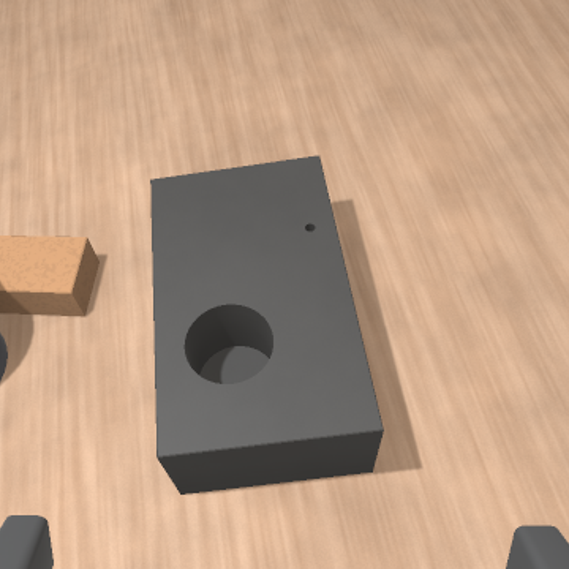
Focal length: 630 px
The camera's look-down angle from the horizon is 57°.
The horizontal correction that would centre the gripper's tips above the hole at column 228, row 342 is 10.6 cm.
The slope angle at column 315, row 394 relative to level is 0°.
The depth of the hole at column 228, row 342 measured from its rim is 4.2 cm.
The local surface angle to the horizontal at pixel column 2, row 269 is 0°.
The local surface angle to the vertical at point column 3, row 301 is 0°.
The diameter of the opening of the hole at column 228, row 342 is 4.0 cm.
